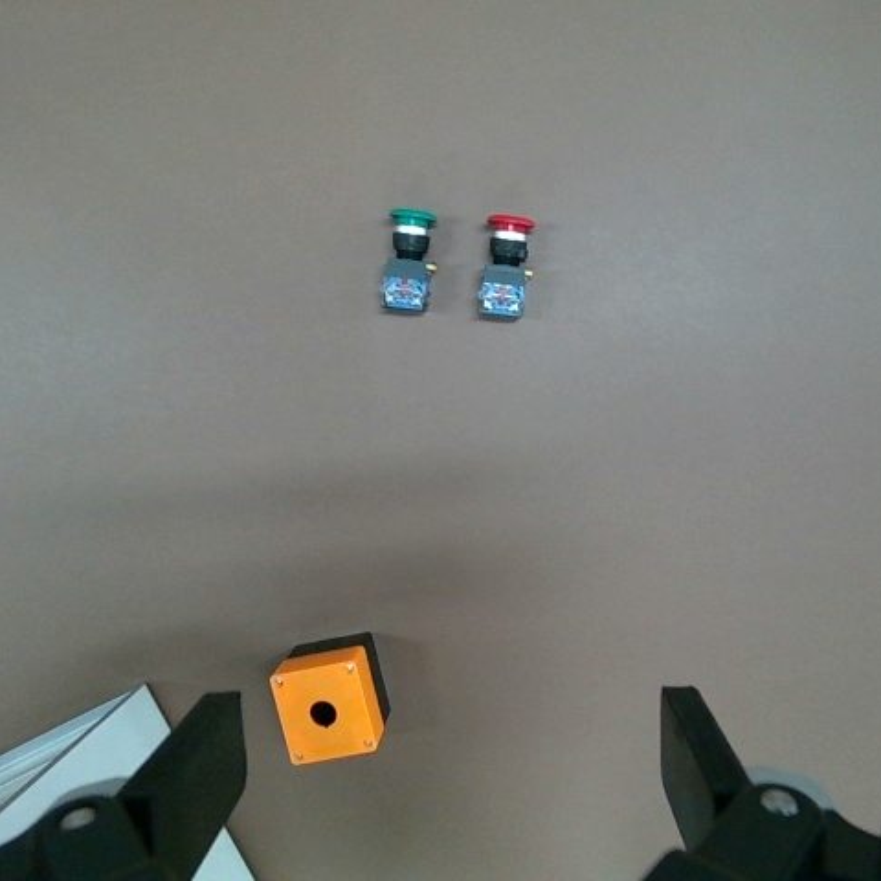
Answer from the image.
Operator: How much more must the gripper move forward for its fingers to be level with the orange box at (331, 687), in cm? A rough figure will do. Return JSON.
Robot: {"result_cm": 39}
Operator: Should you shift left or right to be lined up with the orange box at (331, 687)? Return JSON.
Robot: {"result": "left"}
